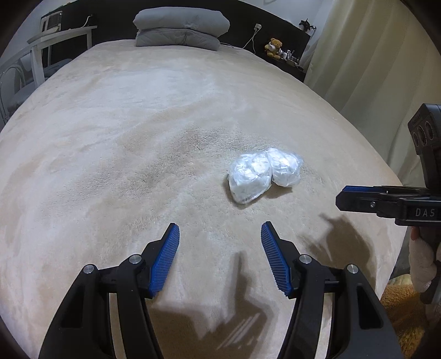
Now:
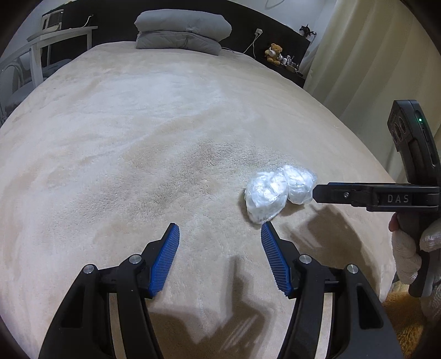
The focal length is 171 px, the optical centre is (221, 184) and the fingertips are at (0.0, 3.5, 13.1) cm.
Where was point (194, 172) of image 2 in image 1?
[181, 155]
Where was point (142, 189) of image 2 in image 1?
[132, 169]
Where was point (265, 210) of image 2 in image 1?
[247, 189]
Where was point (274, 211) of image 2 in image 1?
[257, 191]
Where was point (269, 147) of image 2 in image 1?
[256, 133]
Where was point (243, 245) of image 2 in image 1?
[225, 223]
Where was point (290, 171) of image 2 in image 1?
[274, 153]
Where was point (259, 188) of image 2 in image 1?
[240, 168]
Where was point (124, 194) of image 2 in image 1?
[116, 174]
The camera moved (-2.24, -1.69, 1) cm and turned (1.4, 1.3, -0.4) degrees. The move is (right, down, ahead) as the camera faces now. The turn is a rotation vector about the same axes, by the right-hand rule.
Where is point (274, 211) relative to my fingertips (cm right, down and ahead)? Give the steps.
Match in image 1: (257, 191)
Lens distortion: too large to triangulate
Estimated depth ≈ 18.1 cm
Right of the camera ≈ 5.9 cm
Down from the camera ≈ 3.0 cm
From the fingertips = (right, down, depth) − fingertips = (5.9, 3.0, 18.1) − (0.0, 3.5, 13.1) = (5.9, -0.5, 5.0) cm
Between the fingers? no
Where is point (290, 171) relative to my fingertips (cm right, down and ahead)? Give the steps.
Match in image 1: (274, 153)
Lens distortion: too large to triangulate
Estimated depth ≈ 19.7 cm
Right of the camera ≈ 8.5 cm
Down from the camera ≈ -1.6 cm
From the fingertips = (right, down, depth) − fingertips = (8.5, -1.6, 19.7) − (0.0, 3.5, 13.1) = (8.5, -5.1, 6.6) cm
Between the fingers? no
